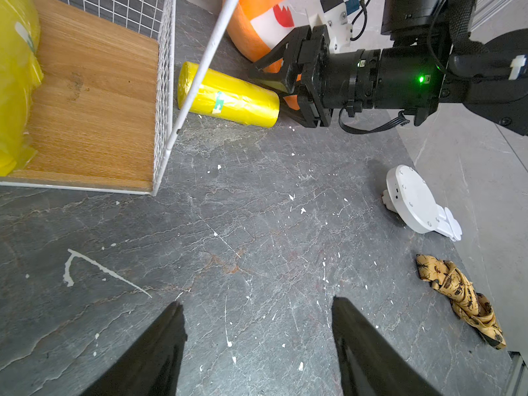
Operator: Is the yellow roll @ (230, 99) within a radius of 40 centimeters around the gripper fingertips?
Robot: yes
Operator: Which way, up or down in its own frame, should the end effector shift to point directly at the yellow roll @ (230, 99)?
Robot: up
